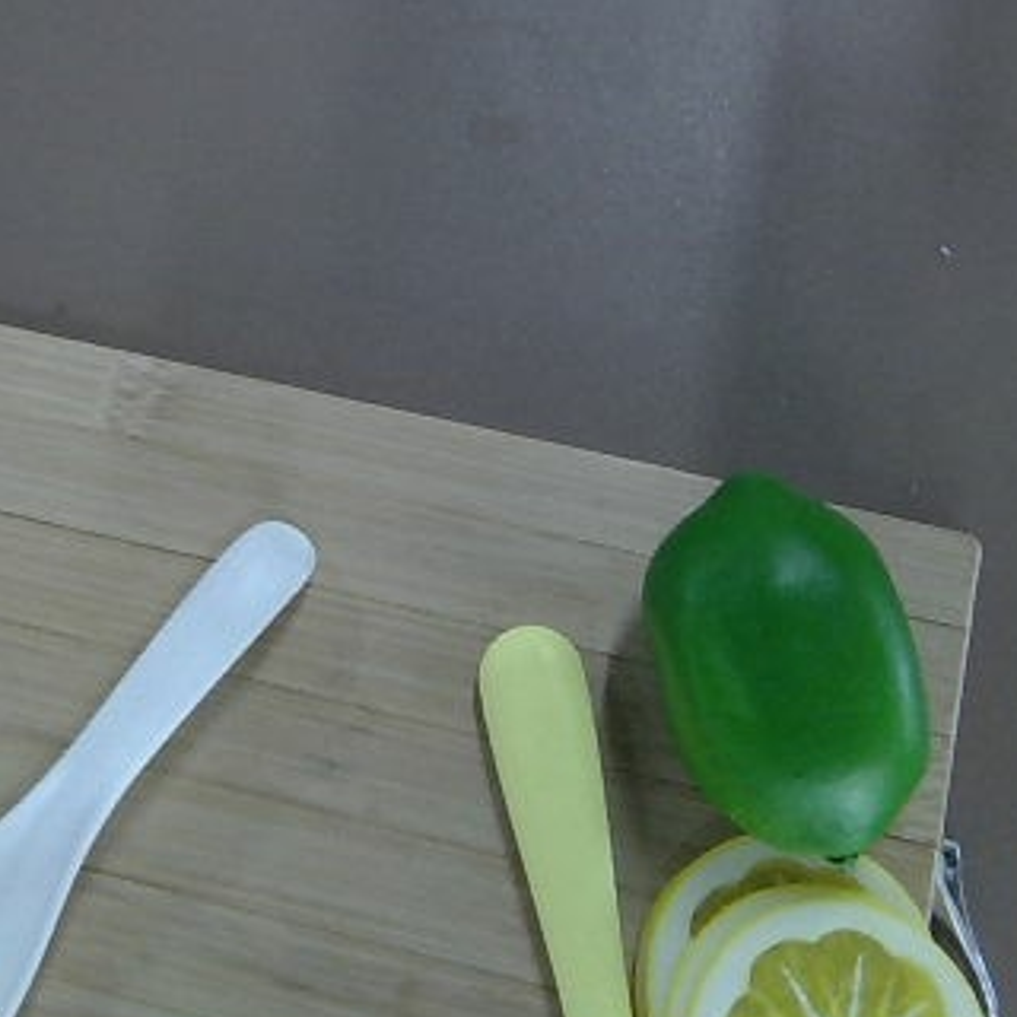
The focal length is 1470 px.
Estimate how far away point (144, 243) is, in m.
0.358
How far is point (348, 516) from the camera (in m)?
0.324
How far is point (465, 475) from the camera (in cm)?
32.5
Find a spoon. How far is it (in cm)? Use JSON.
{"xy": [532, 672], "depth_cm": 30.6}
